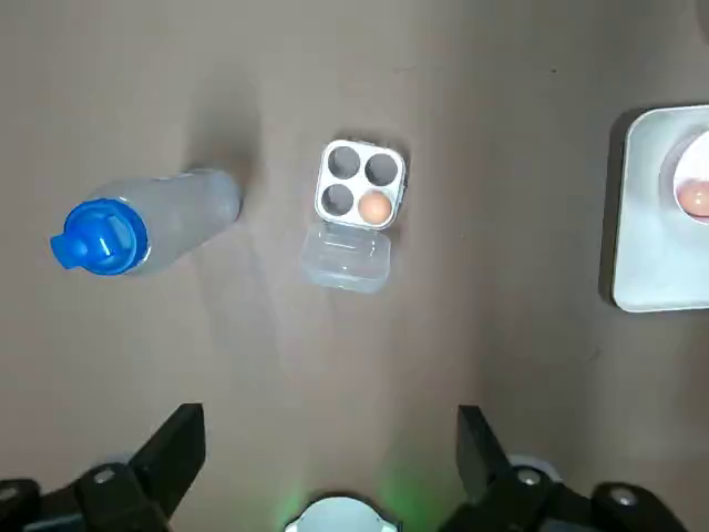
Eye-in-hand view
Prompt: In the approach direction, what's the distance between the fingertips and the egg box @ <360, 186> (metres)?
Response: 0.404

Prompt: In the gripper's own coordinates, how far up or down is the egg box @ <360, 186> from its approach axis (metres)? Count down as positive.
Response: -0.108

